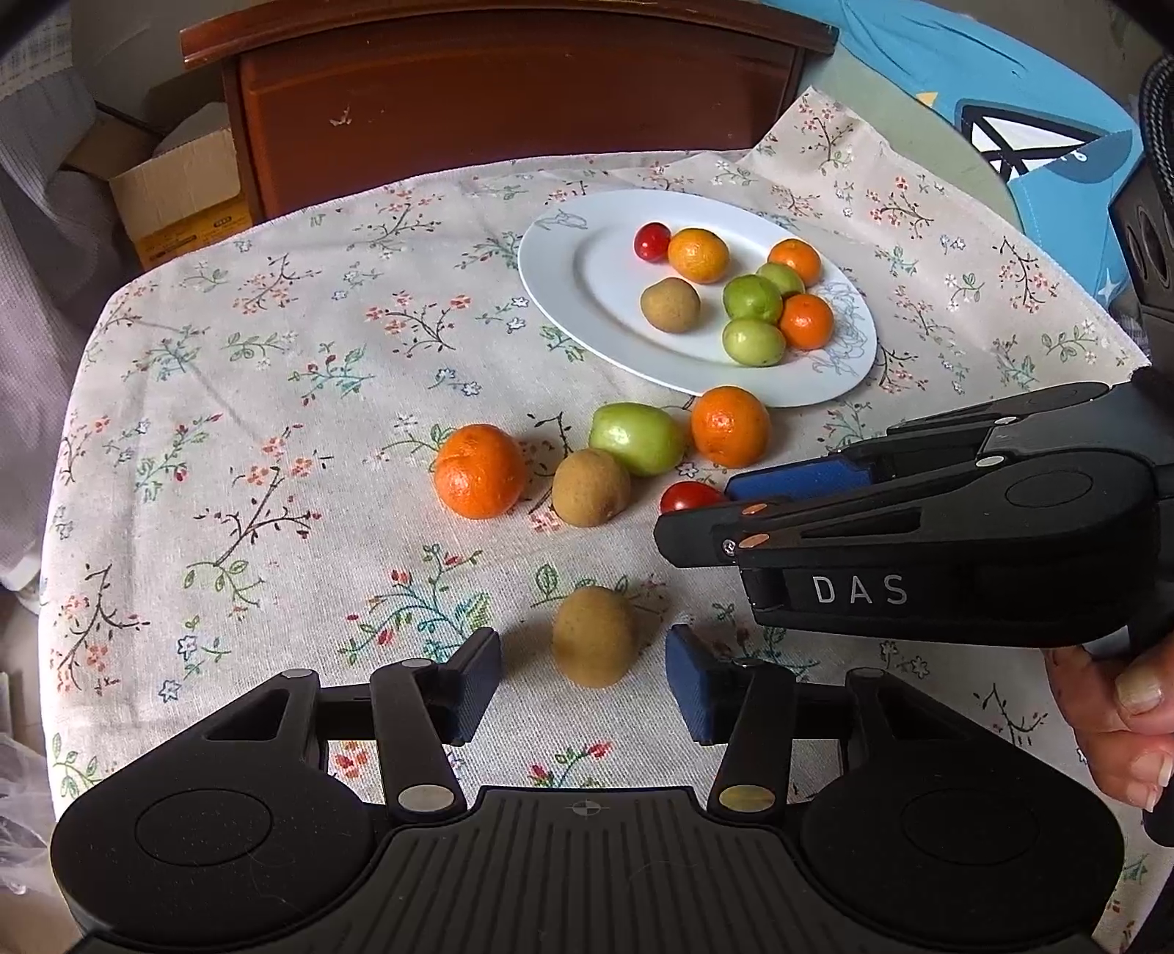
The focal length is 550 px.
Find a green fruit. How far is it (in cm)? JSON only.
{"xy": [635, 439], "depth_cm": 19.6}
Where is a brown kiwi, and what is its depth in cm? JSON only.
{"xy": [589, 486], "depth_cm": 18.1}
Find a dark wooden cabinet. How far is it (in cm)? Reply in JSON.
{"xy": [514, 96], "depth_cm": 29.8}
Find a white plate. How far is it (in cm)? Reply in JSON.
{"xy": [580, 294], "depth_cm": 25.8}
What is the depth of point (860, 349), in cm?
25.9
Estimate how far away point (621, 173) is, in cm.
37.1
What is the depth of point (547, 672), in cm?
16.4
